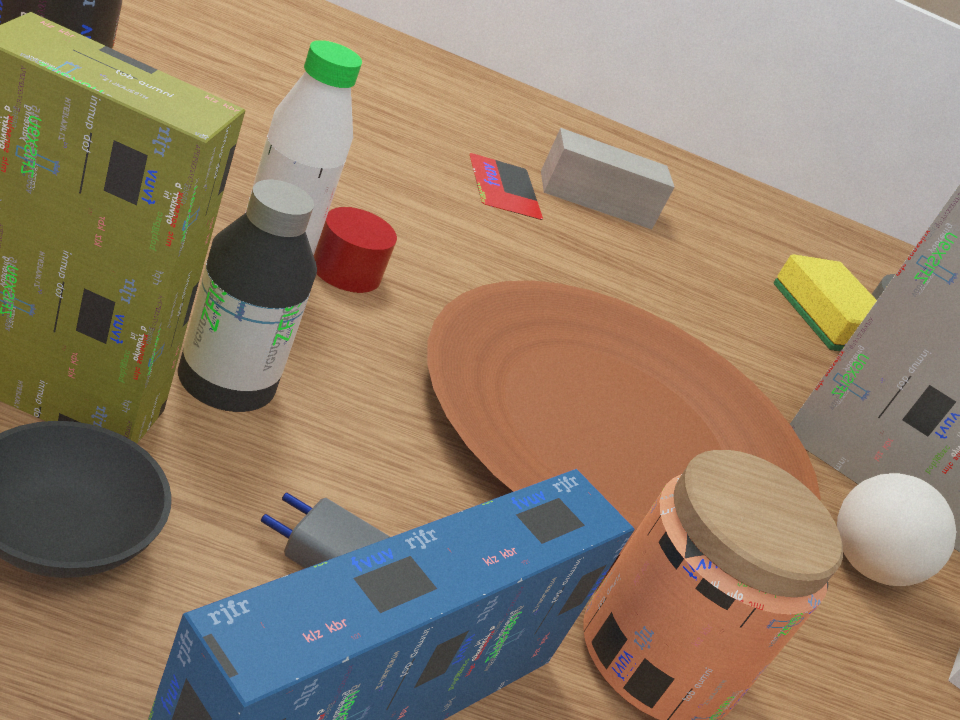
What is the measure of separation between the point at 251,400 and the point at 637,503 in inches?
8.95

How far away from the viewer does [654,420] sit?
2.298 feet

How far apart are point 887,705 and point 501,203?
0.47 metres

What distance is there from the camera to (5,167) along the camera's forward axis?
444 mm

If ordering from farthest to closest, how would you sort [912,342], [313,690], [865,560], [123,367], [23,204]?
[912,342]
[865,560]
[123,367]
[23,204]
[313,690]

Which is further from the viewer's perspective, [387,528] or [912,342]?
[912,342]

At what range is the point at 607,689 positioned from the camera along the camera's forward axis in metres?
0.51

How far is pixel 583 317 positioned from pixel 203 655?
1.516 feet

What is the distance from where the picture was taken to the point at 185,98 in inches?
17.32

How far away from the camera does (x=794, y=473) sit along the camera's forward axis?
690 millimetres

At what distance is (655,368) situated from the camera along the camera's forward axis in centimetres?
74.7

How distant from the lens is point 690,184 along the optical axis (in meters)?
1.06

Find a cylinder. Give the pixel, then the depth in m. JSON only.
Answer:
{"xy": [354, 249], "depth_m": 0.676}

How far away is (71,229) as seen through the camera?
17.83 inches

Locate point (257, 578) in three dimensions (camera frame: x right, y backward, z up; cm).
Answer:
(-10.0, -48.6, -9.8)

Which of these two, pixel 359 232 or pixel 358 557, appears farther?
pixel 359 232

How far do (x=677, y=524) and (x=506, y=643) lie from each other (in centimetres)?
9.2

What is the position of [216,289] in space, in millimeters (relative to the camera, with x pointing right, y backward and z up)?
(-129, -528, 34)

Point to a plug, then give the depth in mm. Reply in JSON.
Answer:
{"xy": [323, 532], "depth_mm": 496}
